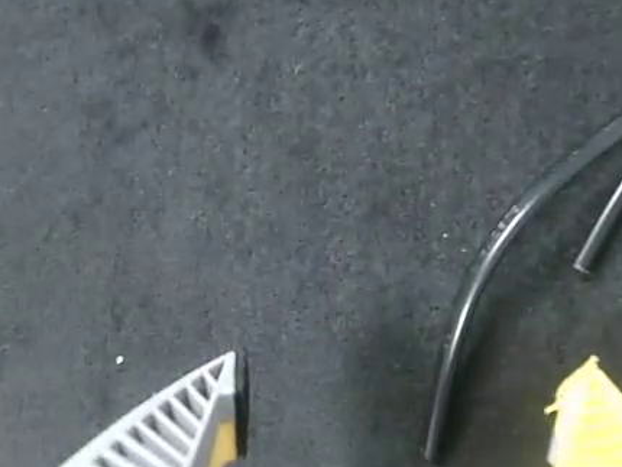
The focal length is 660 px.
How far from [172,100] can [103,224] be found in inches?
1.61

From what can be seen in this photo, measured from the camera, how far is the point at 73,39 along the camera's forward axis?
0.204 m

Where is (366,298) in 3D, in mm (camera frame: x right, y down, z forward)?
(13, 16, 159)

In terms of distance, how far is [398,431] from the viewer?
0.150 meters

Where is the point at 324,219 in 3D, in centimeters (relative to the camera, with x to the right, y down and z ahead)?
(0.3, -0.4, 16.7)

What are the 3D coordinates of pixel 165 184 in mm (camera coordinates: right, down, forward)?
(-41, -14, 184)

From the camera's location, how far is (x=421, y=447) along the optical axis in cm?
14.8

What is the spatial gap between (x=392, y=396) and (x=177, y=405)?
0.198 feet

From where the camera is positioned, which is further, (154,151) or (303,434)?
(154,151)

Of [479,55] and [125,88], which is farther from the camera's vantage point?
[125,88]

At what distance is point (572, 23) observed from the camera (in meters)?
0.158

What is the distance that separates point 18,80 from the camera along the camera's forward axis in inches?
8.09

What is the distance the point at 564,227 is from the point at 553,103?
0.029 meters

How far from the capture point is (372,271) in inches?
6.30

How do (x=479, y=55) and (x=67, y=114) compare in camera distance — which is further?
(x=67, y=114)

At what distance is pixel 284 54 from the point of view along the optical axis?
0.599ft

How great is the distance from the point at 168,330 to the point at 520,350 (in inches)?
3.44

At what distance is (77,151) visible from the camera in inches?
7.67

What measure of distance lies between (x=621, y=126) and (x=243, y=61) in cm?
9.7

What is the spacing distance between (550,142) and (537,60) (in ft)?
0.067

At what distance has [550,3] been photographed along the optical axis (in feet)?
0.526
